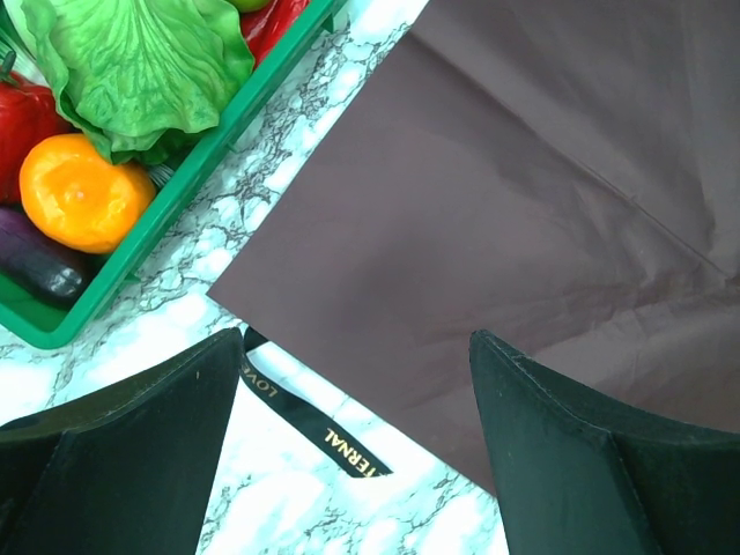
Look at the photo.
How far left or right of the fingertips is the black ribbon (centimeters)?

left by 1.0

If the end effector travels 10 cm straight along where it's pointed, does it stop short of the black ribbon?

nope

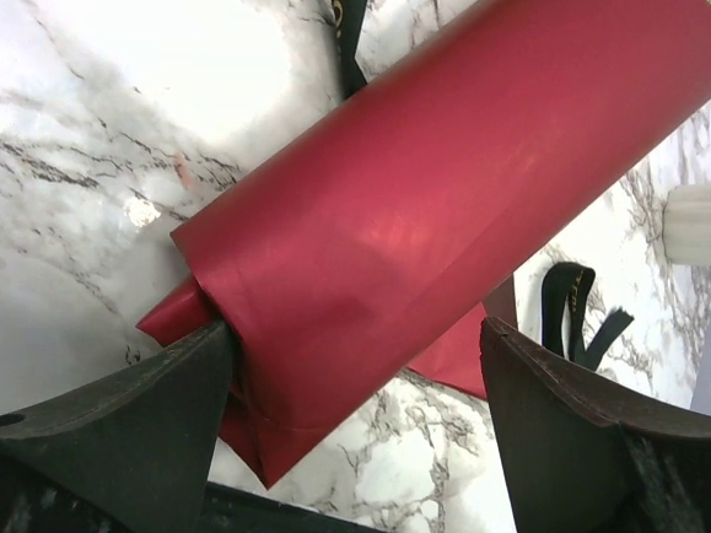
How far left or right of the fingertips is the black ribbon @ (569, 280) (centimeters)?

right by 13.7

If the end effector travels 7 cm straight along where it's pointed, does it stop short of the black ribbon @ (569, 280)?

yep

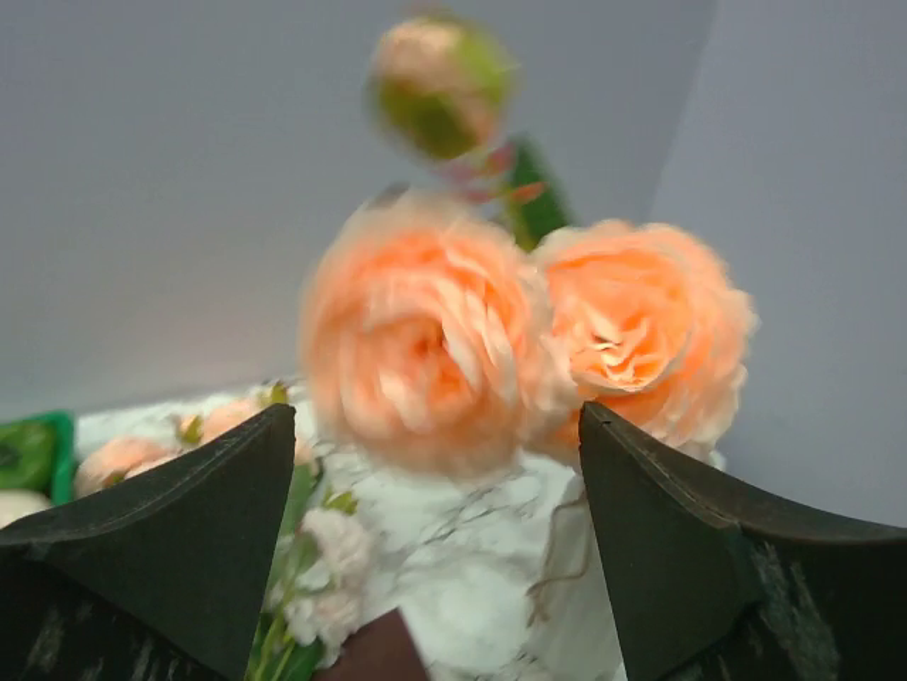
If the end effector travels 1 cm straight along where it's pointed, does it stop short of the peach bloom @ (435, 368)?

yep

